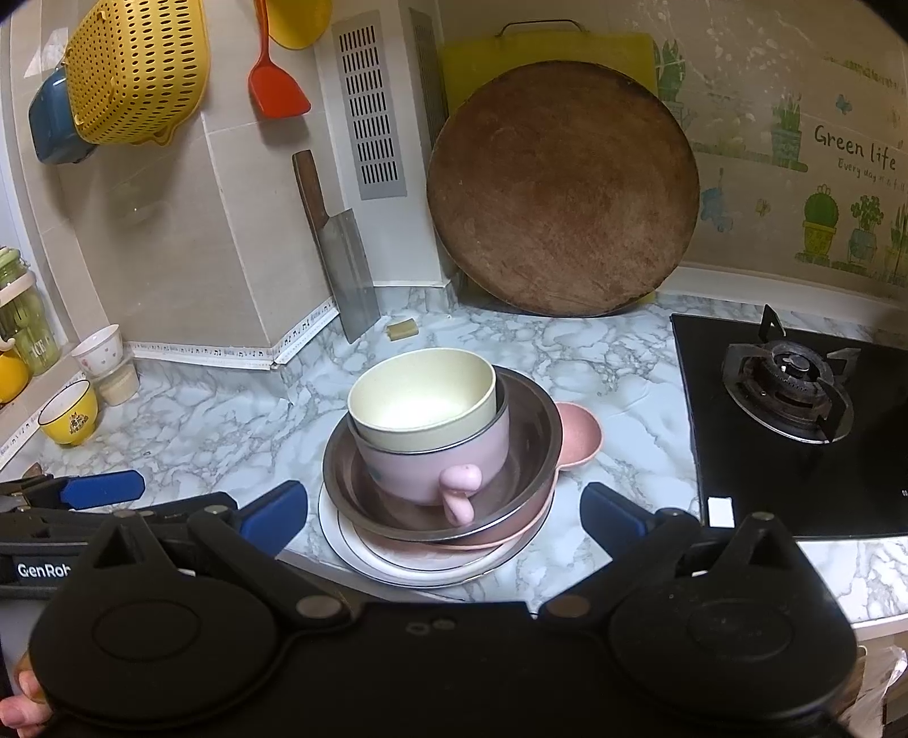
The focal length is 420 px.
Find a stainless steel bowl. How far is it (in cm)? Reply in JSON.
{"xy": [521, 465], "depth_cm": 33.2}
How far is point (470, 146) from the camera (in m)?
0.501
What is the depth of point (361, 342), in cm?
66.1
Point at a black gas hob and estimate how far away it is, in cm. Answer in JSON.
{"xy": [799, 419], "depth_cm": 35.8}
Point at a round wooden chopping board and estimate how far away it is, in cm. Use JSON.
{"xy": [566, 185], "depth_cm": 50.8}
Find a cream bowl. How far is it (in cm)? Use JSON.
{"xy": [427, 398], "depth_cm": 36.9}
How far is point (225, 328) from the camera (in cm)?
53.1
